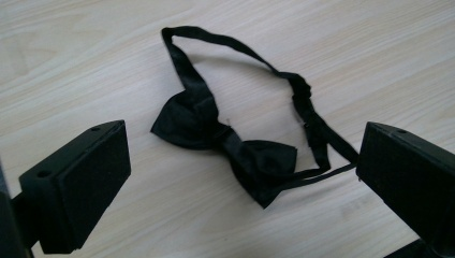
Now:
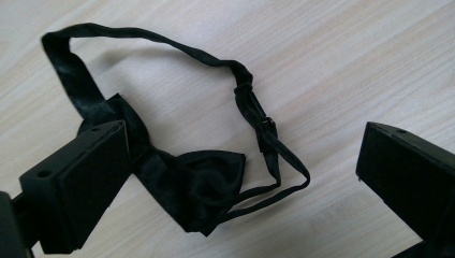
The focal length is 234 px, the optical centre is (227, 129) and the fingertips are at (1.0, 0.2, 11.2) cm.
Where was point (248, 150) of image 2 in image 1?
[298, 145]
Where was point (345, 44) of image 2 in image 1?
[372, 77]
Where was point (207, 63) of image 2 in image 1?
[276, 73]
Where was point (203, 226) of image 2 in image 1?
[266, 195]
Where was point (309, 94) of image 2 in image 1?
[345, 108]
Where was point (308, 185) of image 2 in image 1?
[349, 171]
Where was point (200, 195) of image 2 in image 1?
[266, 170]
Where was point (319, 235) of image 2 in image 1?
[348, 222]
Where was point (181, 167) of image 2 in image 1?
[249, 148]
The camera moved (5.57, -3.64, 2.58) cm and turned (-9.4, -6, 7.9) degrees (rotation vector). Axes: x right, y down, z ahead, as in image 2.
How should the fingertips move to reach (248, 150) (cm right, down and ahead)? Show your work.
Same point in image 1: (298, 145)
Lens distortion: small
Corrected for the turn = (298, 145) rotated by (9.4, 6, -7.9) degrees = (325, 94)
Disparity in x = 325 - 248 = 77 px
Pixels from centre = 325 - 227 = 98 px
Depth = (focal length * move right - pixels from centre * move ahead) / disparity = (234 * 5.57 - 98 * 2.58) / 77 = (1303.38 - 252.84) / 77 = 1050.54 / 77 = 13.6 cm
Right of the camera = (x - centre x) * depth / focal length = (248 - 227) * 13.6 / 234 = 1.2 cm
Down from the camera = (y - centre y) * depth / focal length = (150 - 129) * 13.6 / 234 = 1.2 cm
Offset = (right, down, depth) - fingertips = (1.2, 1.2, 13.6) - (1.0, 0.2, 11.2) = (0.2, 1.0, 2.4) cm
Between the fingers? no
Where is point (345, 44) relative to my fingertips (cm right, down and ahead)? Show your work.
Same point in image 1: (372, 77)
Lens distortion: small
Corrected for the turn = (372, 77) rotated by (9.4, 6, -7.9) degrees = (406, 4)
Disparity in x = 406 - 345 = 61 px
Pixels from centre = 406 - 227 = 179 px
Depth = (focal length * move right - pixels from centre * move ahead) / disparity = (234 * 5.57 - 179 * 2.58) / 61 = (1303.38 - 461.82) / 61 = 841.56 / 61 = 13.8 cm
Right of the camera = (x - centre x) * depth / focal length = (345 - 227) * 13.8 / 234 = 7.0 cm
Down from the camera = (y - centre y) * depth / focal length = (44 - 129) * 13.8 / 234 = -5.0 cm
Offset = (right, down, depth) - fingertips = (7.0, -5.0, 13.8) - (1.0, 0.2, 11.2) = (6.0, -5.2, 2.6) cm
Between the fingers? no
